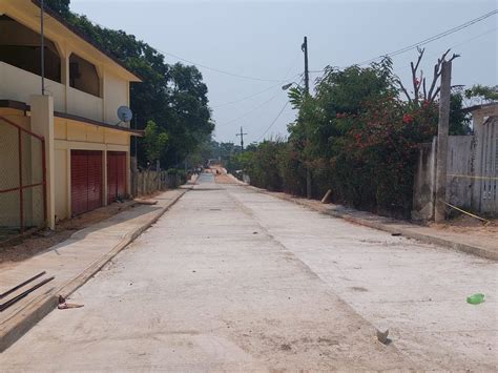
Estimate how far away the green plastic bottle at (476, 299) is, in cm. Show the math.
Opposite edges: (466, 300), (484, 297)
Physical size ≈ 24.8 cm
Apparent size = √((484 - 466)² + (300 - 297)²) = 18 px
Focal length ≈ 550 px
Distance = focal length × physical size / apparent size = 550 × 24.8 / 18 = 757.8 cm
